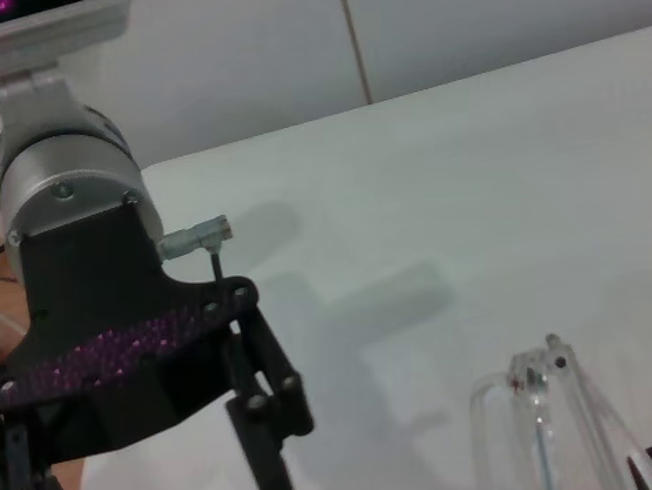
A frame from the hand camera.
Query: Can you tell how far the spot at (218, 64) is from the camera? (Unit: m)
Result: Looks like 0.720 m.
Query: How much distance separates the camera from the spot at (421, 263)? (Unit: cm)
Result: About 53.7 cm from the camera.
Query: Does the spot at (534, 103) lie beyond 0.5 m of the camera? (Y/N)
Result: Y
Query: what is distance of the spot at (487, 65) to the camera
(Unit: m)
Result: Looks like 0.740 m.
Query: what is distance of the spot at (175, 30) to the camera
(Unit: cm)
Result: The camera is 69.7 cm from the spot at (175, 30).
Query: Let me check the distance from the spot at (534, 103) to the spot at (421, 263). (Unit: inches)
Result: They're about 7.9 in apart.
